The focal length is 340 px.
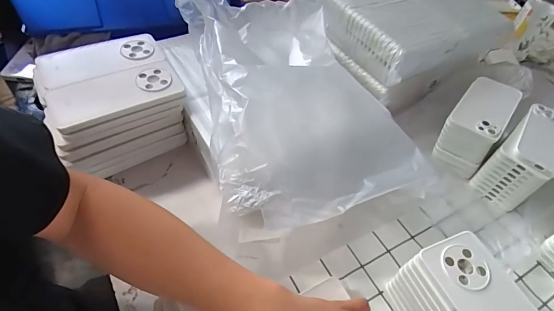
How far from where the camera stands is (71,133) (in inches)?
17.37

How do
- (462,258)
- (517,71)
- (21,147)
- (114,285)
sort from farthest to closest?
(517,71) → (114,285) → (462,258) → (21,147)

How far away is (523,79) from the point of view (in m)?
0.604

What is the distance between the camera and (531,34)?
71.7 cm

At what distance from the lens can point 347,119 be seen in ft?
1.502

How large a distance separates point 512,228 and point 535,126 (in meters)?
0.159

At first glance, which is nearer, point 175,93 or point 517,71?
point 175,93

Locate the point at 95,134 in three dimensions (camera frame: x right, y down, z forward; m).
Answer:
(-0.239, -0.028, 0.459)

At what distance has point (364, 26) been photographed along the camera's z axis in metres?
0.564

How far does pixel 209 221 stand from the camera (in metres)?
0.486

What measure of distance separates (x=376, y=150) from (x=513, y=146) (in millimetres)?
203

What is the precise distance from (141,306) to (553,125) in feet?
2.061

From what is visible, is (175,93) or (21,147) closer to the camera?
(21,147)

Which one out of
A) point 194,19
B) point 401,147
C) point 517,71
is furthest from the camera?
point 517,71

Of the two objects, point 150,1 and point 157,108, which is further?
point 150,1

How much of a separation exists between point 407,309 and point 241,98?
0.311m

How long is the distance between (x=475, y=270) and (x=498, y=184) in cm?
21.6

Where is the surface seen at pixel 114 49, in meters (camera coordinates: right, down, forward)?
(-0.251, -0.164, 0.535)

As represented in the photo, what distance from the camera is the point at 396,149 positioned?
460 mm

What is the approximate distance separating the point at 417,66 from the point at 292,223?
1.193 feet

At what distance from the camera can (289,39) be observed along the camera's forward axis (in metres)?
0.561

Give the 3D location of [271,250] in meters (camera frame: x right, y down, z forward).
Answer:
(-0.008, 0.130, 0.474)

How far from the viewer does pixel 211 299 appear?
0.304 meters
